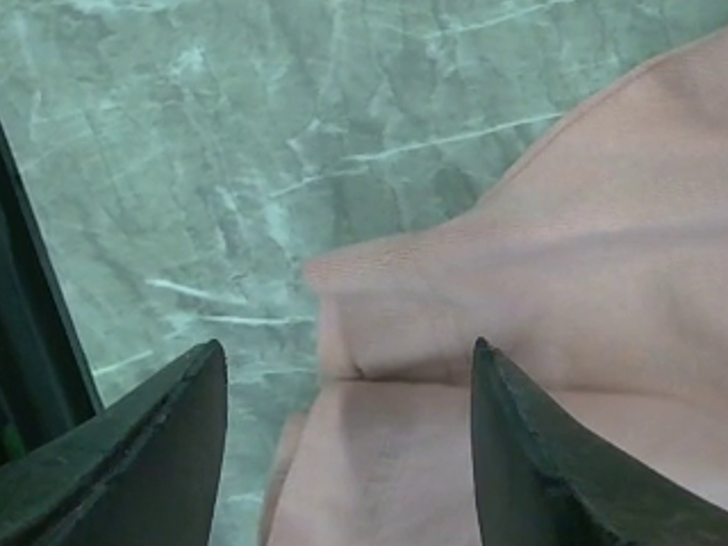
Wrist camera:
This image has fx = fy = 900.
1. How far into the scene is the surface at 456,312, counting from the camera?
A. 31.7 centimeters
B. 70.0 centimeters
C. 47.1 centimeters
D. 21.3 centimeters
D
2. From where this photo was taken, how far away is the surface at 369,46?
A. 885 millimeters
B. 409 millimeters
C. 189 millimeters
C
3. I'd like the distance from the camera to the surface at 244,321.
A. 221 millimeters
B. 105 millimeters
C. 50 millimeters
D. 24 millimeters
A
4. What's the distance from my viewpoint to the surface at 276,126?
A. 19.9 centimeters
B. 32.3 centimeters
A
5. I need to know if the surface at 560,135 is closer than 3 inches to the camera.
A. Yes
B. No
B
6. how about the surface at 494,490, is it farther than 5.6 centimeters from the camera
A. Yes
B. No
A
